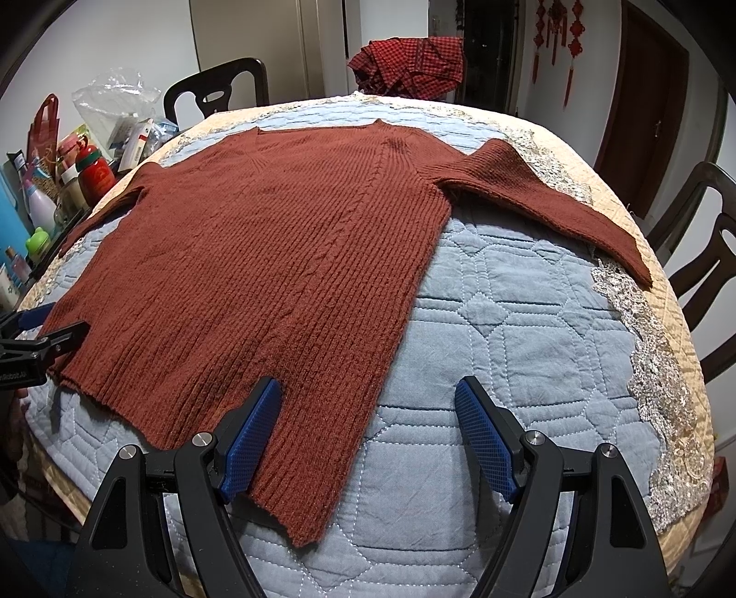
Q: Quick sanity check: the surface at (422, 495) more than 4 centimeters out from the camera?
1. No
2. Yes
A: 2.
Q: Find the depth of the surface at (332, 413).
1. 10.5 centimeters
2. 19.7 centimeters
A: 1.
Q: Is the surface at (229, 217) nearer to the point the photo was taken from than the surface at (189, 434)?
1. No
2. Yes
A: 1.
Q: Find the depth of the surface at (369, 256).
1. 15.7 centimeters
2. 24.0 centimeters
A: 1.
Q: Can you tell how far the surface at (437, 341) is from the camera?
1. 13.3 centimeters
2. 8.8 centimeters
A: 1.
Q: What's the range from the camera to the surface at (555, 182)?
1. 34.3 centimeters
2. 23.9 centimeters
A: 2.
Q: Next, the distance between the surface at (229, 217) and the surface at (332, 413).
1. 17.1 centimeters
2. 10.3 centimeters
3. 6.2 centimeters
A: 1.
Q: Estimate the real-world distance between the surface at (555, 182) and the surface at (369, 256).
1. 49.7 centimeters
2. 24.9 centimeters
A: 2.
